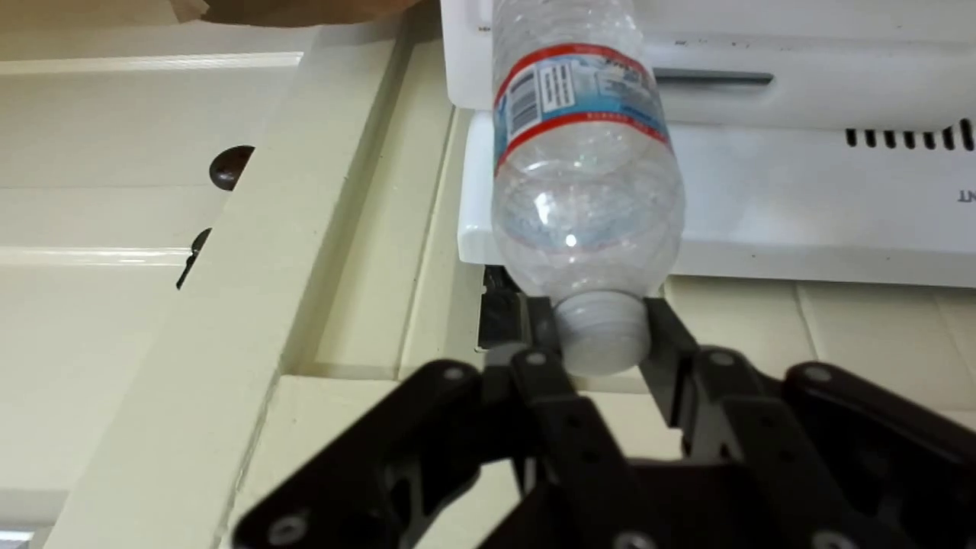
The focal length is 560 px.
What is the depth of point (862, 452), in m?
0.11
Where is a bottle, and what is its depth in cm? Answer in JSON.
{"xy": [588, 199], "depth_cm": 16.7}
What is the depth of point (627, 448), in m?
0.29
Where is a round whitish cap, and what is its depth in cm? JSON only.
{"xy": [601, 317], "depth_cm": 15.5}
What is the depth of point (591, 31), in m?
0.20
